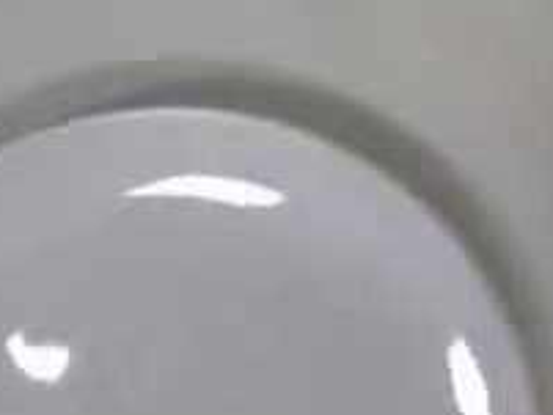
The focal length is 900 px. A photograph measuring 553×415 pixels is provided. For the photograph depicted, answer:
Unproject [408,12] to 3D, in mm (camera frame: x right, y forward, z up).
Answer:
(63, 429, 91)

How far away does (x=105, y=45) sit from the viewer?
0.428 metres

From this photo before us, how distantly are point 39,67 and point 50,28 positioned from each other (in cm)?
1.8

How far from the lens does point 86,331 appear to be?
42.0cm

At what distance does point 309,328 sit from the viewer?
420 millimetres

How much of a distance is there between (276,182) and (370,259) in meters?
0.055

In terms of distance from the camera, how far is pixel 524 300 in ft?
1.404

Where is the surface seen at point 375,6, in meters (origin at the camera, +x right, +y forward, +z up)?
(0.048, 0.429, 0.092)

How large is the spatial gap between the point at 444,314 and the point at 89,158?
0.170 meters

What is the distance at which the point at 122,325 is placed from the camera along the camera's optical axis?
0.421 m

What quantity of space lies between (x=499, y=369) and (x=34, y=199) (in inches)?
8.63

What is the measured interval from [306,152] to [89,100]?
0.329ft

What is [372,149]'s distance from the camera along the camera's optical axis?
42.8 cm

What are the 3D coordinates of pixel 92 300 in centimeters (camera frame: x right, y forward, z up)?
(-8.0, 41.9, -4.3)

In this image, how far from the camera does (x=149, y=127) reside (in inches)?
15.91

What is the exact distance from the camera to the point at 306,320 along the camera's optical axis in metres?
0.420

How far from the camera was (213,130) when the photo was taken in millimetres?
405

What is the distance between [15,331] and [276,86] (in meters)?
0.160
